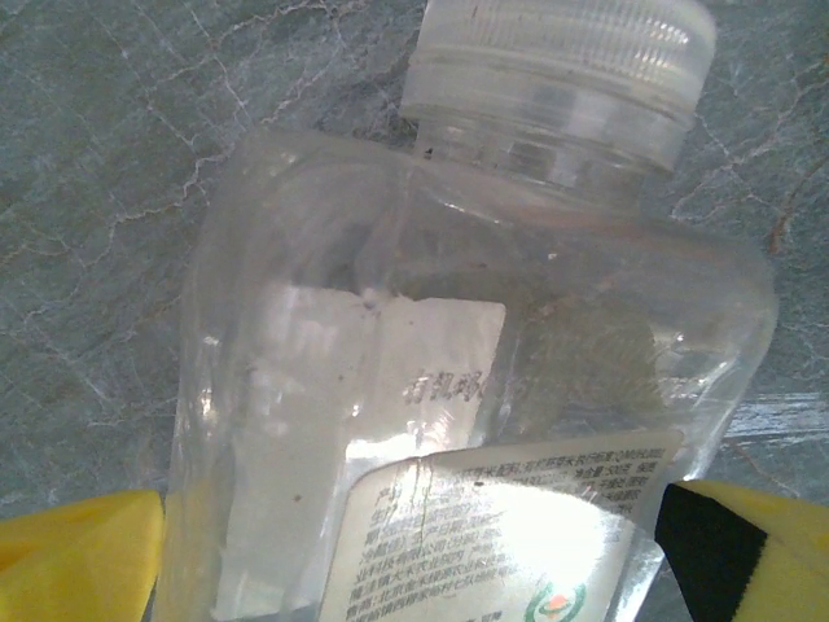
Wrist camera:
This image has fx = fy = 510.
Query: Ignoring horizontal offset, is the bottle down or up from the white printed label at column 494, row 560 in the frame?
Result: up
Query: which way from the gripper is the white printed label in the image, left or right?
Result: right
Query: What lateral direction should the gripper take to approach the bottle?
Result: right
